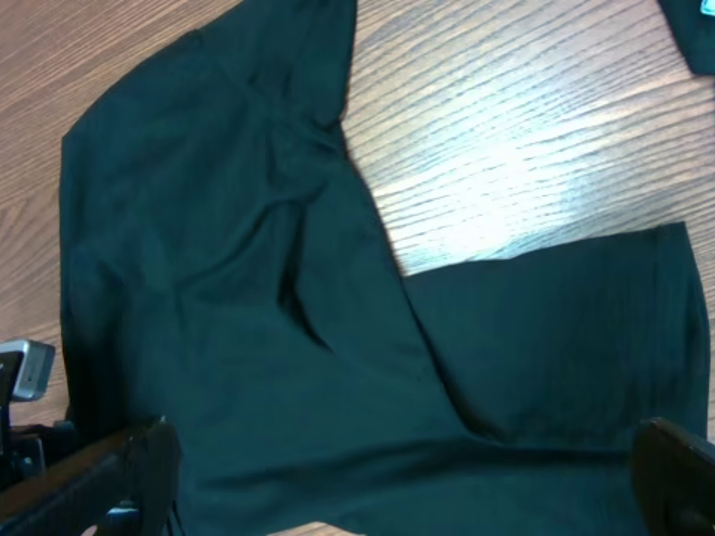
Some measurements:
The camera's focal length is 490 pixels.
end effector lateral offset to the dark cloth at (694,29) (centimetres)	18.8 to the right
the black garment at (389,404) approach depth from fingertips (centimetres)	22.9
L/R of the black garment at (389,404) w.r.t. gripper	left
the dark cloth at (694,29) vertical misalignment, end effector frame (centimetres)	8.2 up
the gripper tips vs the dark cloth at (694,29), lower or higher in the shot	lower
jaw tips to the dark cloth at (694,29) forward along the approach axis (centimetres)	27.8
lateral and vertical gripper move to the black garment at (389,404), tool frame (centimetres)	1.3 to the left, 18.5 down
